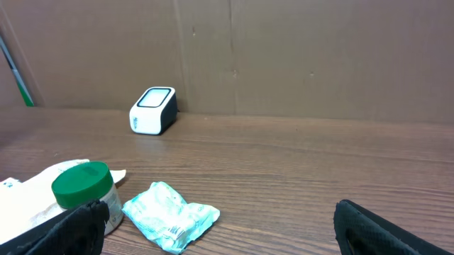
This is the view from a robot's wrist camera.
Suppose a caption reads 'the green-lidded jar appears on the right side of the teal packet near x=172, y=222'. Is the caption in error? Yes
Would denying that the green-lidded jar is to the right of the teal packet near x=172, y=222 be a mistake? No
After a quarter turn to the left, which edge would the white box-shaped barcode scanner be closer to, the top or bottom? Bottom
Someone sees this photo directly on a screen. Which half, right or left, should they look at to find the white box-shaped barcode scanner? Left
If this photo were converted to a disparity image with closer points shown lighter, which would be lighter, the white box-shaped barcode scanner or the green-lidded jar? The green-lidded jar
